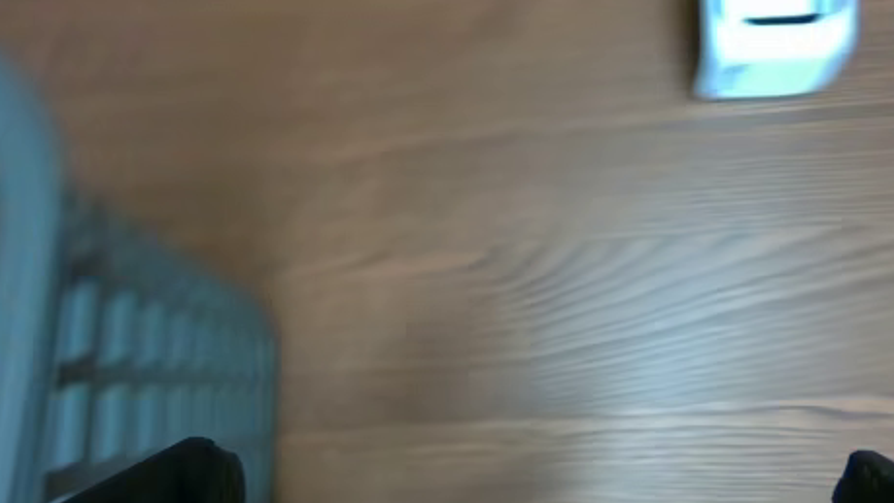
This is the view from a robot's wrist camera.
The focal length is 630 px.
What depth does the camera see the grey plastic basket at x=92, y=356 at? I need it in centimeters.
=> 21.7 centimeters.
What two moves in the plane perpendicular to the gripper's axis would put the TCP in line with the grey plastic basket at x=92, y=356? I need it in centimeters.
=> Left by 15.3 centimeters and down by 5.5 centimeters.
